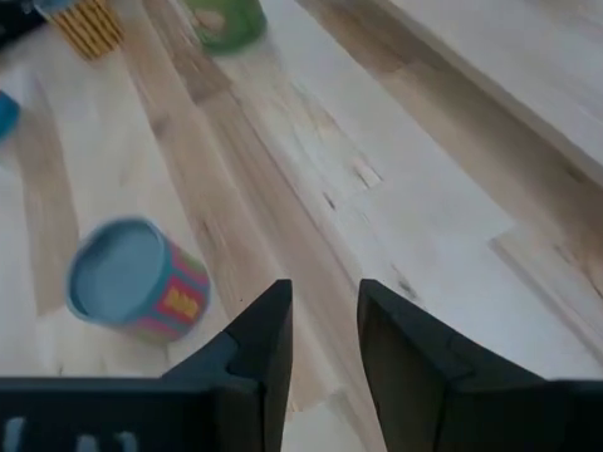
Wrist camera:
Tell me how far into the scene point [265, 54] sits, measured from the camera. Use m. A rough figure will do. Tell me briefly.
Maybe 0.37 m.

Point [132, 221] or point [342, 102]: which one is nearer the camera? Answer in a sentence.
I'd say point [132, 221].

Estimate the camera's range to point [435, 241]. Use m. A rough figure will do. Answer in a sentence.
Its depth is about 0.25 m.

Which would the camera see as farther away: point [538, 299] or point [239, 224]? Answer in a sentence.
Point [239, 224] is further away.

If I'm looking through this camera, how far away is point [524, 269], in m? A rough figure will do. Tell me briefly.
0.23 m, roughly.

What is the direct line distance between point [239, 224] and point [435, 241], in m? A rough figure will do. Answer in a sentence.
That's roughly 0.13 m.

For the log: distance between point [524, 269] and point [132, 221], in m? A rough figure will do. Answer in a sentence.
I'd say 0.22 m.

